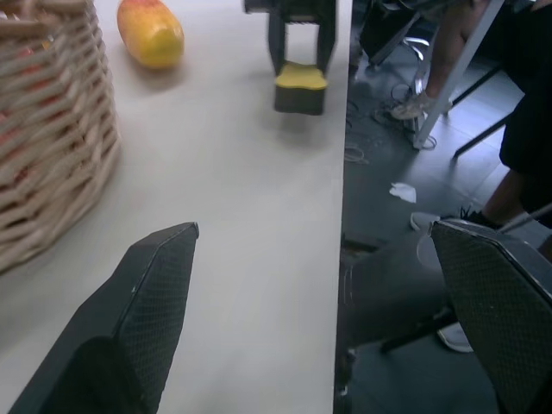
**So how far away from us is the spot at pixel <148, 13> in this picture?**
It's about 30.0 cm away.

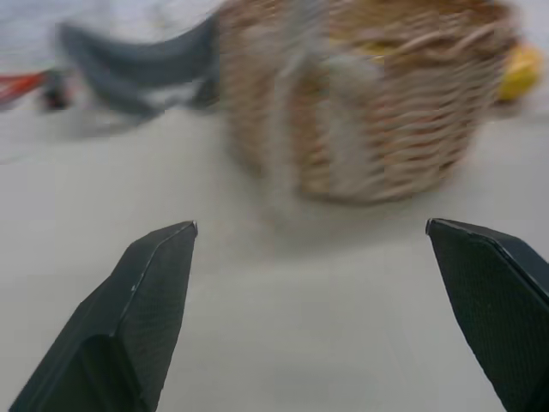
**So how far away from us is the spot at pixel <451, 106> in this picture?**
It's about 17.4 cm away.

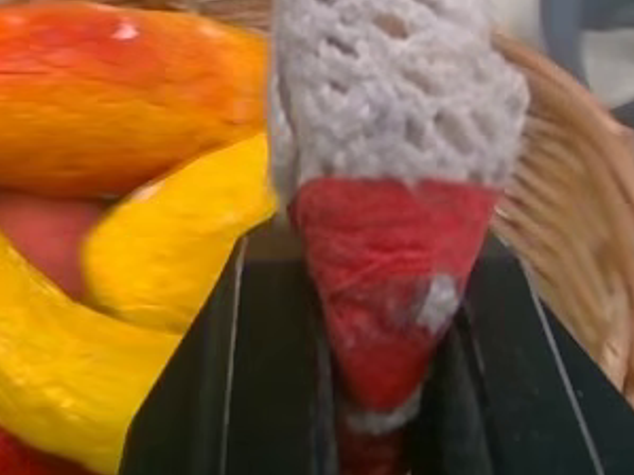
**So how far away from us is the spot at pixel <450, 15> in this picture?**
It's about 6.5 cm away.

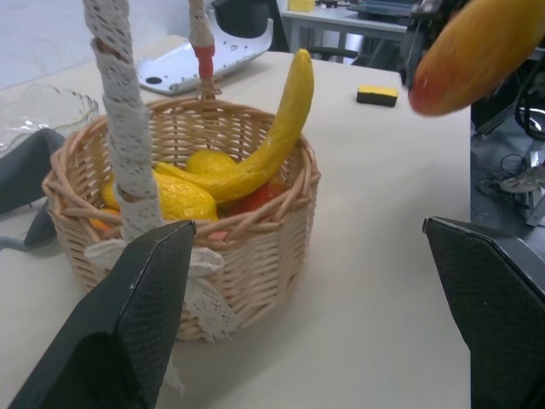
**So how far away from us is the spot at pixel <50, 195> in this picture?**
It's about 20.1 cm away.

